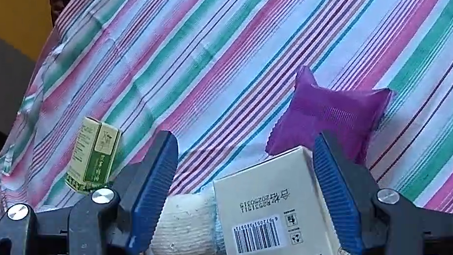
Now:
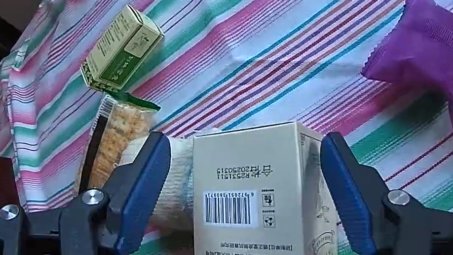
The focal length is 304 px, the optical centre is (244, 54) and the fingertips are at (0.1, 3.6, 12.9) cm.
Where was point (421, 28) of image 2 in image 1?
[302, 110]
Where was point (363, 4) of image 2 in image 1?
[266, 89]
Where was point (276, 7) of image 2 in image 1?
[199, 104]
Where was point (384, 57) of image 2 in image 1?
[278, 138]
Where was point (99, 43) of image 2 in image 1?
[74, 153]
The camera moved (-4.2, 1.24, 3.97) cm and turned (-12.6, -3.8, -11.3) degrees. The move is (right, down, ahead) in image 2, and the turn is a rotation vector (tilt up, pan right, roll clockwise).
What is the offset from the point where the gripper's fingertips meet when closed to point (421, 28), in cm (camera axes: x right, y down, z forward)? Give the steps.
Match in image 1: (302, 110)
Lens distortion: too large to triangulate
Depth by eye ~ 12.2 cm
Right of the camera ~ 8.1 cm
Down from the camera ~ -1.2 cm
Offset = (right, down, depth) - fingertips = (8.1, -1.2, 12.2) - (0.1, 3.6, 12.9) = (8.0, -4.8, -0.7) cm
Is that point where the fingertips would close? no
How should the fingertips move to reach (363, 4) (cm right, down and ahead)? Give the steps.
Match in image 1: (266, 89)
Lens distortion: too large to triangulate
Depth by eye ~ 16.8 cm
Right of the camera ~ 7.0 cm
Down from the camera ~ -3.0 cm
Offset = (right, down, depth) - fingertips = (7.0, -3.0, 16.8) - (0.1, 3.6, 12.9) = (6.9, -6.6, 3.9) cm
Is that point where the fingertips would close? no
